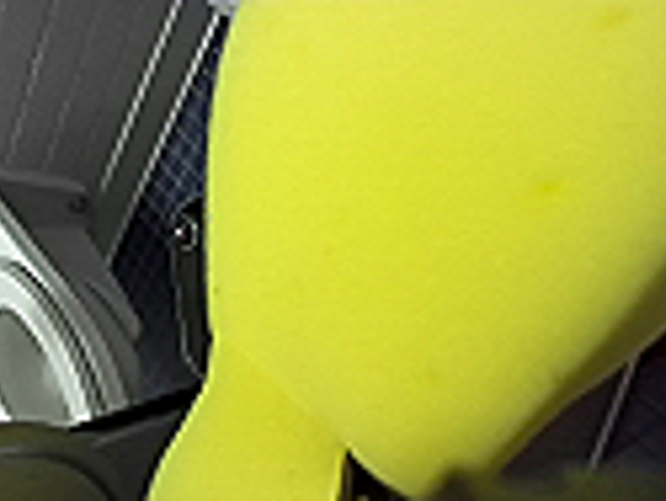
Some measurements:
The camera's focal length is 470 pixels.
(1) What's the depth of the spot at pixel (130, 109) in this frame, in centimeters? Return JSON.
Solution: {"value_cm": 105.9}
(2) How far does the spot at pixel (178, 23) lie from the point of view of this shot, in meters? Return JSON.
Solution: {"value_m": 1.014}
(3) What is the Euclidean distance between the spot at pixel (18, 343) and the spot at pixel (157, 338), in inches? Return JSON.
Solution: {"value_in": 15.4}
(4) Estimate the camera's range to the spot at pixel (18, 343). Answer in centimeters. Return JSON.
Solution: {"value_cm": 89.4}
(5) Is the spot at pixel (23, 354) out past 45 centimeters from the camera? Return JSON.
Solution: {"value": true}
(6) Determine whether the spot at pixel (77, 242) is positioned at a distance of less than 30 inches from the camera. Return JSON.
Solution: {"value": false}
